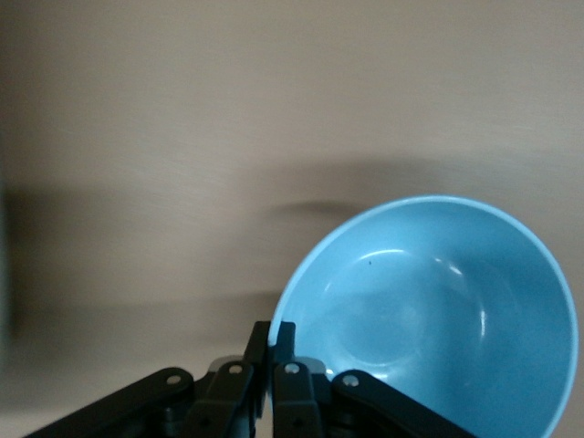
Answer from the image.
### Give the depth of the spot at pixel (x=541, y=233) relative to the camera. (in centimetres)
20.5

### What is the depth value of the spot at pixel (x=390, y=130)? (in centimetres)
19.6

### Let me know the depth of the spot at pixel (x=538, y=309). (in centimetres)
15.2

